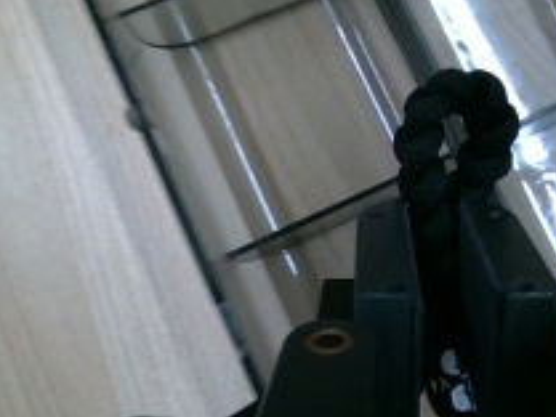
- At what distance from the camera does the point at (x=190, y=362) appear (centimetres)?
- 15.2 centimetres from the camera.
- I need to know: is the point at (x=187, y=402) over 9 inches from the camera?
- no
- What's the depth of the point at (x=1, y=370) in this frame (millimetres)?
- About 157 millimetres from the camera.
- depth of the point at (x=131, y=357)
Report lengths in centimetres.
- The point at (x=131, y=357) sits about 15.4 centimetres away.
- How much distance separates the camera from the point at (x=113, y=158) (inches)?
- Close to 6.3 inches.
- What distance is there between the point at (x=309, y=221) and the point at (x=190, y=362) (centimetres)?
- Somewhere around 4.7 centimetres.
